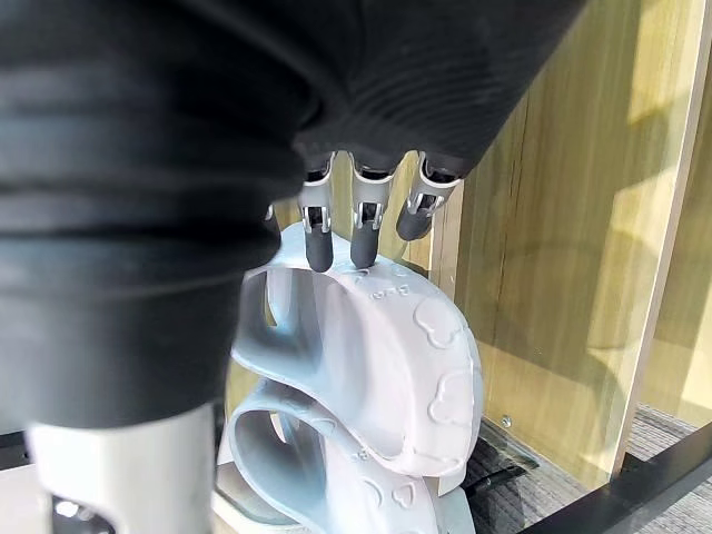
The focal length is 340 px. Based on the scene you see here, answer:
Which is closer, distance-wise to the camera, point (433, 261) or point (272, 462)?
point (433, 261)

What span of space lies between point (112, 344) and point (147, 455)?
0.02 metres

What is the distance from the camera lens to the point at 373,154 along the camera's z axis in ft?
0.26

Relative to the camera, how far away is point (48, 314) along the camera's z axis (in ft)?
0.14

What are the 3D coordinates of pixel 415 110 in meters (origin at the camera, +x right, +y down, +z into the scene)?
(0.013, -0.032, 0.062)

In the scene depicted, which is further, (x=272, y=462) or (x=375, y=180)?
(x=272, y=462)

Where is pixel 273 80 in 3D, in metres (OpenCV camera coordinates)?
(-0.010, -0.028, 0.047)

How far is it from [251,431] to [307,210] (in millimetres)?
181

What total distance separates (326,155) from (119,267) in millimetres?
54

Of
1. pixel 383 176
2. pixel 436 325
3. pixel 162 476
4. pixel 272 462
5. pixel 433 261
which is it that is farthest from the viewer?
pixel 272 462

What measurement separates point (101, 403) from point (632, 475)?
0.32m

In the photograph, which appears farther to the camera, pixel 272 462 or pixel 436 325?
pixel 272 462

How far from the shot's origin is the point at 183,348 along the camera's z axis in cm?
5.3

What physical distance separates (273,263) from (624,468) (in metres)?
0.29

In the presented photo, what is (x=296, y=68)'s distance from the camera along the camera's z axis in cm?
4.8

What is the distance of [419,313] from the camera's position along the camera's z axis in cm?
14.0

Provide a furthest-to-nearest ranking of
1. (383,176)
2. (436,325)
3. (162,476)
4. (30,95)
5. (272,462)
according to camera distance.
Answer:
(272,462)
(436,325)
(383,176)
(162,476)
(30,95)

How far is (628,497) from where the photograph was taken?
0.22 m

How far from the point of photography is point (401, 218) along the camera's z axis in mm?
136

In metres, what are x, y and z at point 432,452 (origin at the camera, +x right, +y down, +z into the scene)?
(0.035, 0.070, 0.137)

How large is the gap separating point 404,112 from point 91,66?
0.157 ft

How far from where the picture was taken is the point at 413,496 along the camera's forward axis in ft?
0.52

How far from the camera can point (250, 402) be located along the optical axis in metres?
0.22
